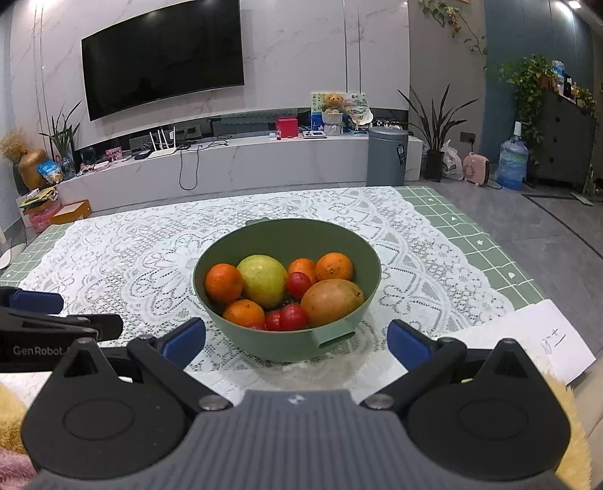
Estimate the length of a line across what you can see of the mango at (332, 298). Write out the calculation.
True size ≈ 6.1 cm
Edge pixels: (305, 311), (358, 287)
Size in the image = √((358 - 305)² + (311 - 287)²) = 58 px
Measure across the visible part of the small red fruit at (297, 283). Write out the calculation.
True size ≈ 2.8 cm
Edge pixels: (289, 293), (305, 274)
Size in the image = √((305 - 289)² + (293 - 274)²) = 25 px
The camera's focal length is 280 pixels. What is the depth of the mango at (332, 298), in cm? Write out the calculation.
Distance from the camera = focal length · true size / size in the image = 280 · 6.1 / 58 = 29.4 cm
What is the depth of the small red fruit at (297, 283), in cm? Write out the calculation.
Distance from the camera = focal length · true size / size in the image = 280 · 2.8 / 25 = 31.4 cm
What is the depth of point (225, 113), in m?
1.76
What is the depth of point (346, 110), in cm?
176.6
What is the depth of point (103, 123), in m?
1.63
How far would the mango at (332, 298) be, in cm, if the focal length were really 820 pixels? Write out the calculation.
Distance from the camera = focal length · true size / size in the image = 820 · 6.1 / 58 = 86.2 cm
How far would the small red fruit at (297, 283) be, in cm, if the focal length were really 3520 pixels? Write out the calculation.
Distance from the camera = focal length · true size / size in the image = 3520 · 2.8 / 25 = 394.2 cm
